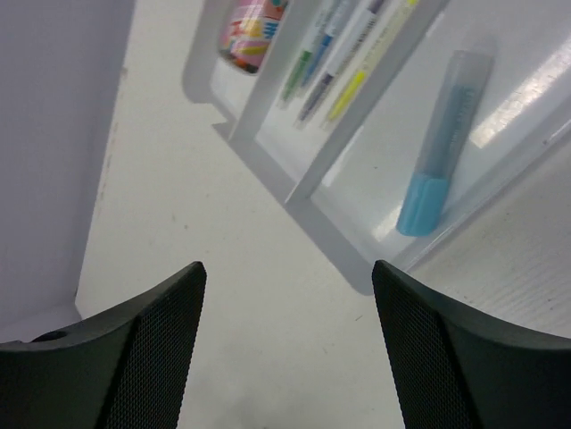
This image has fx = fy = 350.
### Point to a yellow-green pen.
(x=357, y=76)

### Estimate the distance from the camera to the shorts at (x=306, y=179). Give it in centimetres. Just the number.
No shorts in this image.

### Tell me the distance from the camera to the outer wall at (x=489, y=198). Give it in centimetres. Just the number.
22.0

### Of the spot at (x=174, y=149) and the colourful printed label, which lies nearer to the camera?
colourful printed label

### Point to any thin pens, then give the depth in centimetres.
(x=343, y=54), 25.5 cm

